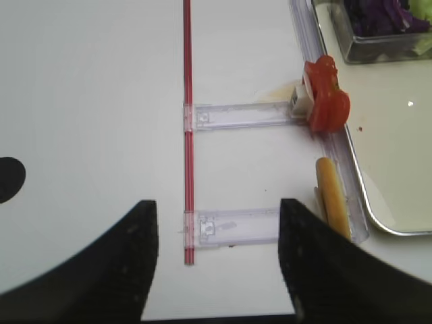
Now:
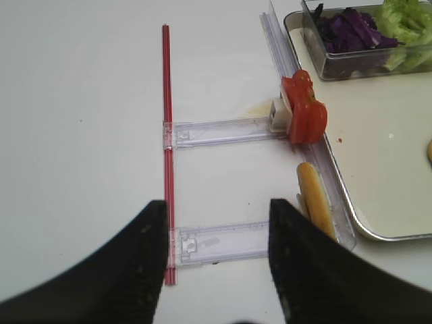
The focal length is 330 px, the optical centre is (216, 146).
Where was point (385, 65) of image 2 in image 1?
[414, 49]
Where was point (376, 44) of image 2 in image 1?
[407, 26]
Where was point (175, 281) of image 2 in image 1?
[194, 261]
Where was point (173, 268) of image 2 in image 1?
[192, 249]
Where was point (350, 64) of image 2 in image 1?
[378, 47]
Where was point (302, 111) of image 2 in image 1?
[324, 99]
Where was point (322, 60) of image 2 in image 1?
[349, 42]
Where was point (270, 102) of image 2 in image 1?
[292, 86]
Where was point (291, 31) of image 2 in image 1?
[317, 6]
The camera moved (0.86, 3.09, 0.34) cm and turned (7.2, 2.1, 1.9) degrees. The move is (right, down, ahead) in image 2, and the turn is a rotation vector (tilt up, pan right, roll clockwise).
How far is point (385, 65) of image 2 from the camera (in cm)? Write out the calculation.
Match in image 1: (414, 49)
Lens distortion: small
Corrected for the turn = (414, 49) rotated by (-7.2, -2.1, -1.9) degrees = (390, 88)
Shift in y = 88 - 65 = 23 px
Pixels from centre = 88 - 146 = -58 px
Depth = (focal length × move down - pixels from centre × move ahead) / shift = (330 × 3.09 - (-58) × 0.34) / 23 = (1019.7 - (-19.72)) / 23 = 1039.42 / 23 = 45.2 cm
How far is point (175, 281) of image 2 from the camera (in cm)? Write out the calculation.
Match in image 1: (194, 261)
Lens distortion: small
Corrected for the turn = (194, 261) rotated by (-7.2, -2.1, -1.9) degrees = (185, 311)
Shift in y = 311 - 281 = 30 px
Pixels from centre = 311 - 146 = 165 px
Depth = (focal length × move down - pixels from centre × move ahead) / shift = (330 × 3.09 - 165 × 0.34) / 30 = (1019.7 - 56.1) / 30 = 963.6 / 30 = 32.1 cm
